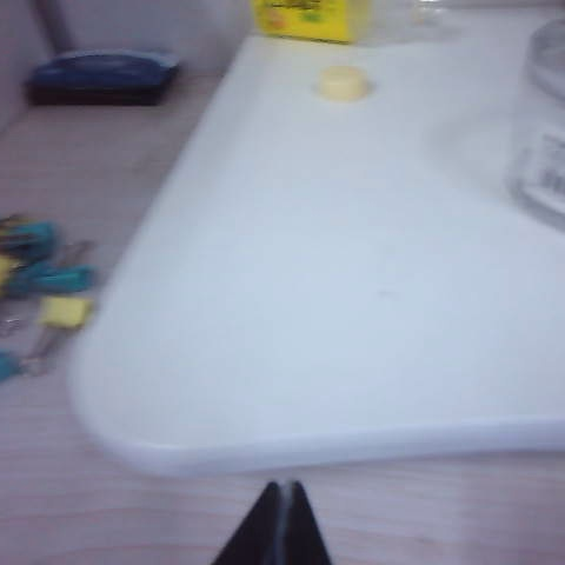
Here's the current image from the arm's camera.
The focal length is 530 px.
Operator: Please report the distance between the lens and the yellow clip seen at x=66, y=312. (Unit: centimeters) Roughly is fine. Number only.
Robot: 29
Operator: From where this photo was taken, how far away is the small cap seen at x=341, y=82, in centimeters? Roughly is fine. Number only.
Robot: 36
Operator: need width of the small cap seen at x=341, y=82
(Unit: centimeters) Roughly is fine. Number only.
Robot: 3
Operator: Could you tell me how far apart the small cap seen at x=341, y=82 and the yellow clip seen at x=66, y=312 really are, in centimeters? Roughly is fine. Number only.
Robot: 22
